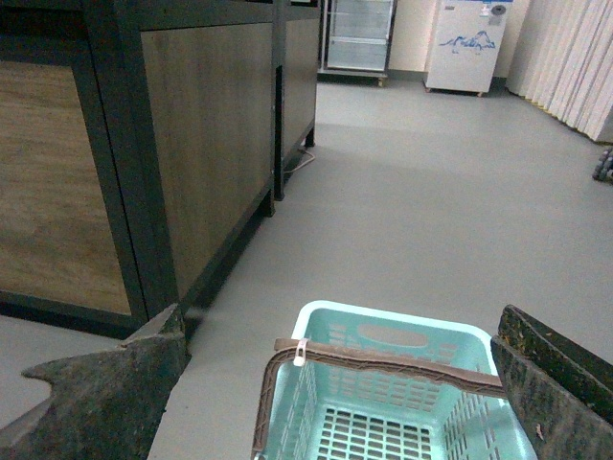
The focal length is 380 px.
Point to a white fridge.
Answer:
(464, 44)

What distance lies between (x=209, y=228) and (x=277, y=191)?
565 mm

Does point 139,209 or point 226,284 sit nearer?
point 139,209

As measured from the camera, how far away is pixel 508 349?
0.308 ft

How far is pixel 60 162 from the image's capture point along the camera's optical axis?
0.554 meters

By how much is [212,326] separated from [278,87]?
0.726m

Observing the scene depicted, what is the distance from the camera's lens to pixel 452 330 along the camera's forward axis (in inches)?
21.82

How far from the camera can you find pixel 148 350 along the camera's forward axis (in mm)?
82

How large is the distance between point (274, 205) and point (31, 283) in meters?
0.752

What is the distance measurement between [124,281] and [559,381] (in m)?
0.664

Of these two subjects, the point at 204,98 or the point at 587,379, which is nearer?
the point at 587,379

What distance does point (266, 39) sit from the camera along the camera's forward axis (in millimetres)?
972

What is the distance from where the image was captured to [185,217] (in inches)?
26.24

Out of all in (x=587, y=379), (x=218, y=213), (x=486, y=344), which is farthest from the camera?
(x=218, y=213)

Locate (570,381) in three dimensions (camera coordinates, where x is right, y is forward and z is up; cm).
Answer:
(5.4, 7.7, -3.0)

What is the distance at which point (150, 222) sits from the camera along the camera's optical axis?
562mm

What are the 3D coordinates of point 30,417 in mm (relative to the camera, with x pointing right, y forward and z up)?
(-44, 60, -29)

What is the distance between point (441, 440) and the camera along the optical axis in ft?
1.954
